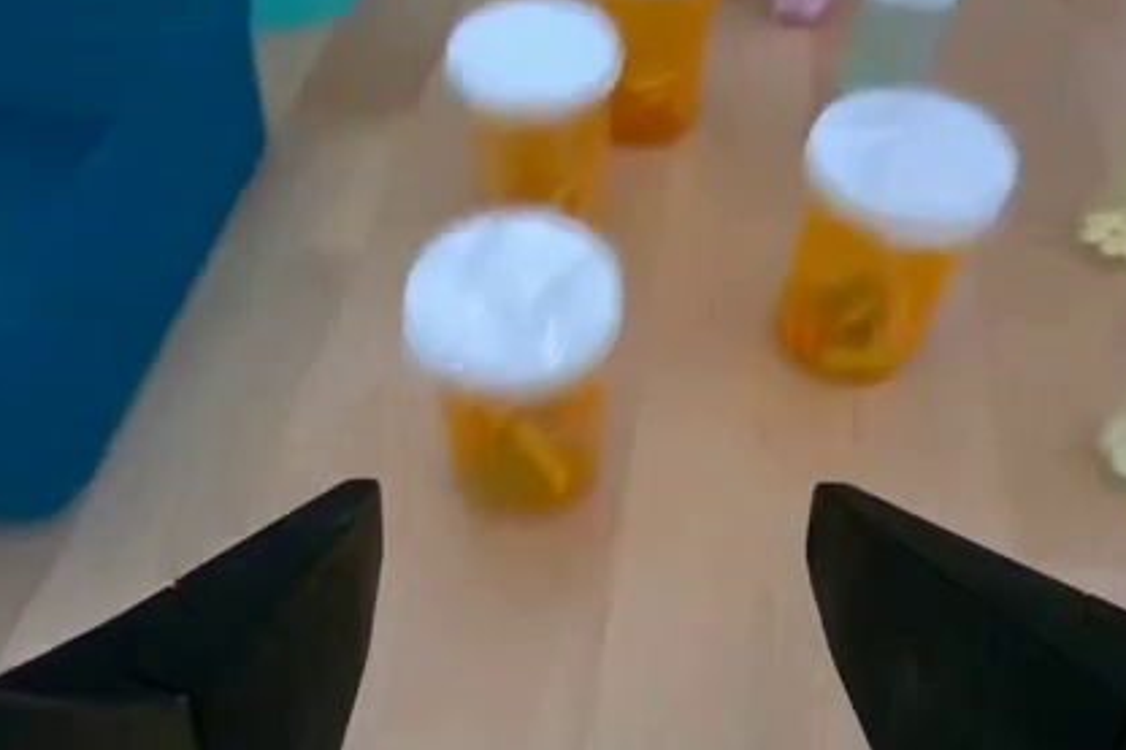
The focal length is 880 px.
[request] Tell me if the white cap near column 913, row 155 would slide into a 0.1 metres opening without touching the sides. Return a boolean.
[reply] True
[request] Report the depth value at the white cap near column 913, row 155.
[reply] 20.2 centimetres
